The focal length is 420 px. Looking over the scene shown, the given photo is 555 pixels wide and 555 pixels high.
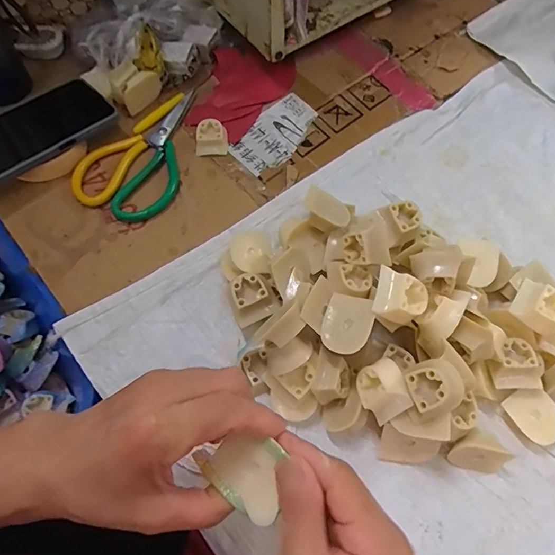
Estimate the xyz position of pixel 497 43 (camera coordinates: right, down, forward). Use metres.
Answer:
(0.308, -0.328, 0.573)

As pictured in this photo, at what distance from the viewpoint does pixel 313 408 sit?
37.0 centimetres

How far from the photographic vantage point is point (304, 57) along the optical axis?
555mm

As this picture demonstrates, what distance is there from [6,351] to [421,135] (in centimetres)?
55.8

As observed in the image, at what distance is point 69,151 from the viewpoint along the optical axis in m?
0.469

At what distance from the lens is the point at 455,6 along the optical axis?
0.600 m

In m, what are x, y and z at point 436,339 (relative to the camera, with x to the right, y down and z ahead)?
(0.132, 0.051, 0.343)

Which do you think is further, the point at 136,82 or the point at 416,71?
the point at 416,71

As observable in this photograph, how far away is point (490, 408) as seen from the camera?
0.387 metres

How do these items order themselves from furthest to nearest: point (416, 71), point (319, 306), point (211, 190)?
point (416, 71) → point (211, 190) → point (319, 306)

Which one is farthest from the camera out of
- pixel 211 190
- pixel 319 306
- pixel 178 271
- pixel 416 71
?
pixel 416 71

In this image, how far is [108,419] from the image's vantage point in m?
0.234

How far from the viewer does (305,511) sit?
212 millimetres

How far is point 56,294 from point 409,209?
354 mm

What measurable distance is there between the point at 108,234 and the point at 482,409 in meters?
0.410

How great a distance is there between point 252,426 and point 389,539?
0.087m

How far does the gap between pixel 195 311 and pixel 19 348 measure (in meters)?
0.251

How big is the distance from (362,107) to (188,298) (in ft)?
1.057

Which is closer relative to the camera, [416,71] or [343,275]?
[343,275]

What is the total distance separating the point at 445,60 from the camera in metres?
0.567

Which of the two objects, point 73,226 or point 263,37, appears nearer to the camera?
point 73,226

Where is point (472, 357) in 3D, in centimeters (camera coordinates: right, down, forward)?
(16.5, 6.8, 34.9)

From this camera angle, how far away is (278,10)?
45.7cm
